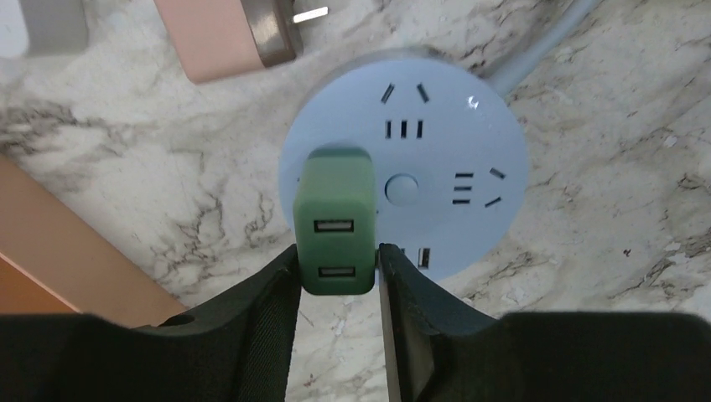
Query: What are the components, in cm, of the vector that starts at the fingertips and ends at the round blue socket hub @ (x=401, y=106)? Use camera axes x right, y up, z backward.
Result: [2.4, 5.7, 0.8]
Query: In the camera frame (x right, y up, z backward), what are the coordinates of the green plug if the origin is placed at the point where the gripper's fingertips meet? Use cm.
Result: [0.0, 1.9, 3.8]
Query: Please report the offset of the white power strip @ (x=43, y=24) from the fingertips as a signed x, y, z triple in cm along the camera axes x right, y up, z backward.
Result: [-11.1, 8.6, 1.4]
